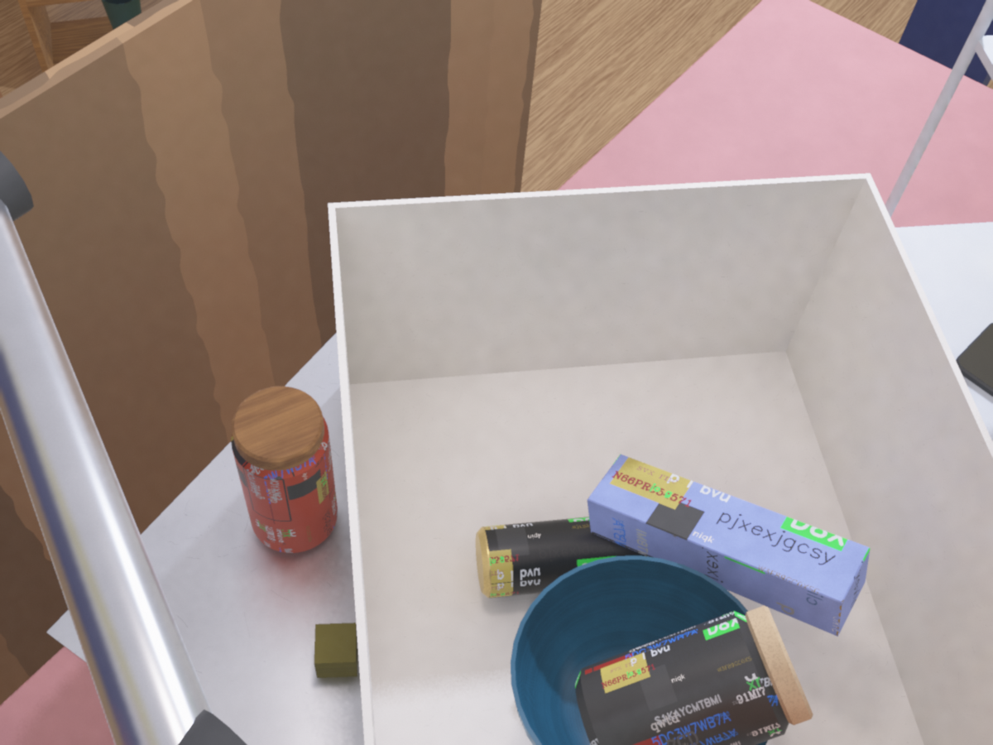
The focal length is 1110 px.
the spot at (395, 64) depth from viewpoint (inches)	54.0
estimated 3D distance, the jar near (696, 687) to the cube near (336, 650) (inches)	10.7
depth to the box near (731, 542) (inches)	29.5
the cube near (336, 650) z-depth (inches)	30.9
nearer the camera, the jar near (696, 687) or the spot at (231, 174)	jar near (696, 687)
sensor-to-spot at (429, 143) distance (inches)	61.1
